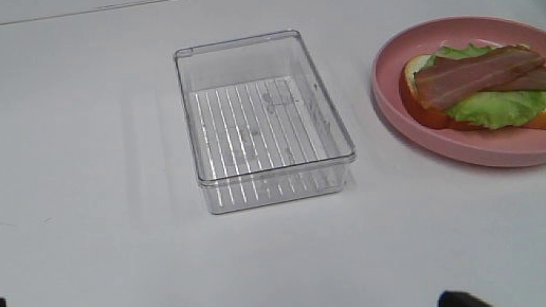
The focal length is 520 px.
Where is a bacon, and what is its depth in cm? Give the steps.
Pixel: (447, 84)
Opposite edges: (418, 95), (527, 49)
Size in the image = sqrt((527 - 418)^2 + (95 - 49)^2) = 118 px
Actual size ≈ 11.8 cm
Depth = focal length * actual size / size in the image = 520 * 11.8 / 118 = 52.0 cm
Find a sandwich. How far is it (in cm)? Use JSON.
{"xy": [472, 87], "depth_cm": 49.1}
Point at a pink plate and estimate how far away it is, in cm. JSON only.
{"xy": [510, 147], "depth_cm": 47.5}
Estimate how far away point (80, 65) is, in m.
0.62
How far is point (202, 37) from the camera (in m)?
0.64
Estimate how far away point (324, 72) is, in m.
0.58
